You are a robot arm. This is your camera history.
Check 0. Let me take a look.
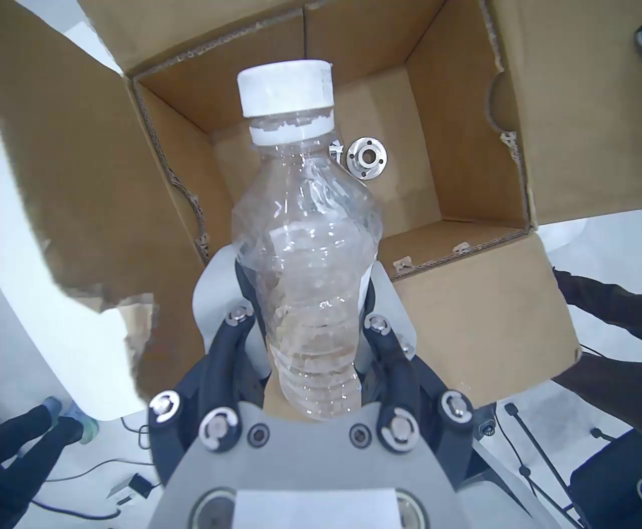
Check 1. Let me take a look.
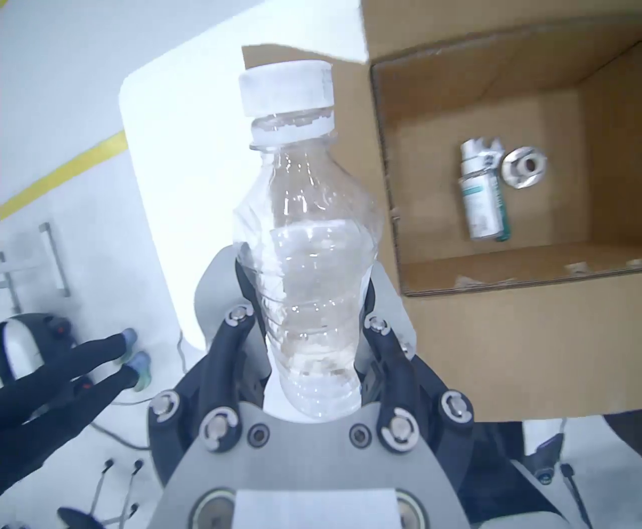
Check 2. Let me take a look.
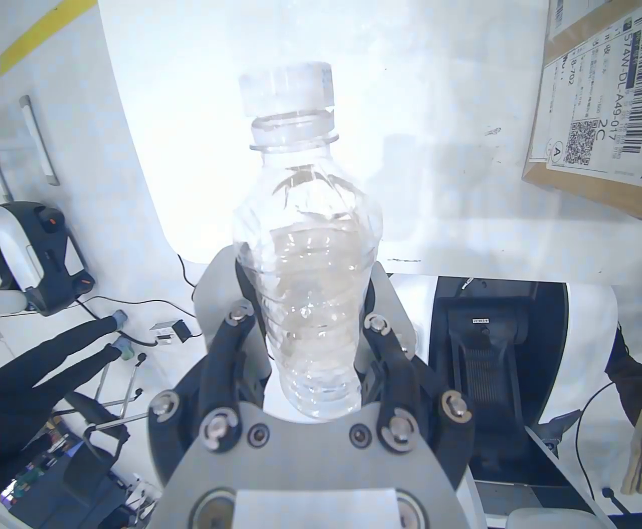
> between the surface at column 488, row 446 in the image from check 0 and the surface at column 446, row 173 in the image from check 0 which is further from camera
surface at column 488, row 446 in the image from check 0
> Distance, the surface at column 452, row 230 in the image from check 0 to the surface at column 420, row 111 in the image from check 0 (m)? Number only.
0.17
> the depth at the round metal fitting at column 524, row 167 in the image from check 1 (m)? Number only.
0.31
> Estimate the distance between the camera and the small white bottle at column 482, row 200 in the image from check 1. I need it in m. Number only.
0.33
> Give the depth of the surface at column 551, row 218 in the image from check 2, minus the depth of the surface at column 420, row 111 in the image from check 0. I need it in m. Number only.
-0.10
